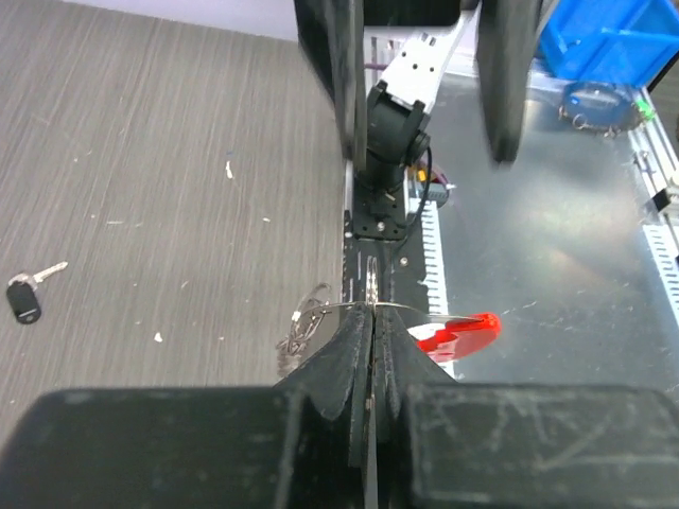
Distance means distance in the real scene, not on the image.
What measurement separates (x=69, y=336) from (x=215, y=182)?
0.238m

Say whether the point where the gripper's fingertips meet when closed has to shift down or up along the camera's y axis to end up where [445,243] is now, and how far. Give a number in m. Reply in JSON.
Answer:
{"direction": "up", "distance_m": 0.033}

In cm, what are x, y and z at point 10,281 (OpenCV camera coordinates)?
(-33.7, 2.8, 49.8)

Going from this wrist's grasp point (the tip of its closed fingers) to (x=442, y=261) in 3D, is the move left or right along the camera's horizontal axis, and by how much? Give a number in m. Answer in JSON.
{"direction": "right", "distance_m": 0.124}

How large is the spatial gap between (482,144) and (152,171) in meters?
0.473

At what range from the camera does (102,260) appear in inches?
20.61

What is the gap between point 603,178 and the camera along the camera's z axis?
70.4 centimetres

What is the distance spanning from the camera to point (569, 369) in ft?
1.736

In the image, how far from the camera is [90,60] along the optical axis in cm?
66.9

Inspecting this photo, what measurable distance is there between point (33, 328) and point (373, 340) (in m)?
0.484

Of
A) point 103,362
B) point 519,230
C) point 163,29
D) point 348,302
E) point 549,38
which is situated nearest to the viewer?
point 103,362

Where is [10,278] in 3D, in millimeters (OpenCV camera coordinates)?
(-339, 25, 501)

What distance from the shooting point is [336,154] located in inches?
25.56

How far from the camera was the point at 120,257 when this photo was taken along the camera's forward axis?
0.529 meters

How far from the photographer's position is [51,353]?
1.537ft

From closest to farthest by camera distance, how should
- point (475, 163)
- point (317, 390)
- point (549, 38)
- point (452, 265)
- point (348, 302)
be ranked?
point (317, 390)
point (348, 302)
point (452, 265)
point (475, 163)
point (549, 38)

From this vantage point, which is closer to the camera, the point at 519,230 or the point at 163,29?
the point at 519,230

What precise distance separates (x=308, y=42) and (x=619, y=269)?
0.611 meters

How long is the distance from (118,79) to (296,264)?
1.237ft

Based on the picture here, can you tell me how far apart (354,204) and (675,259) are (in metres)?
0.488

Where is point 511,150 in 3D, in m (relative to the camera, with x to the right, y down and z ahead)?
(0.046, -0.028, 0.119)

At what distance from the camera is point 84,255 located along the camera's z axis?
1.718 feet

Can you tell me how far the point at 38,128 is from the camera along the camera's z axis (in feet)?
1.967

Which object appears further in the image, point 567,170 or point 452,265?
point 567,170

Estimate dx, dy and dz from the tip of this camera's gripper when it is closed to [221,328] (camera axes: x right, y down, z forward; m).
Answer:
(-0.136, 0.060, 0.354)

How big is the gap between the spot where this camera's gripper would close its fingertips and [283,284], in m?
0.396

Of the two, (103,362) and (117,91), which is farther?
(117,91)
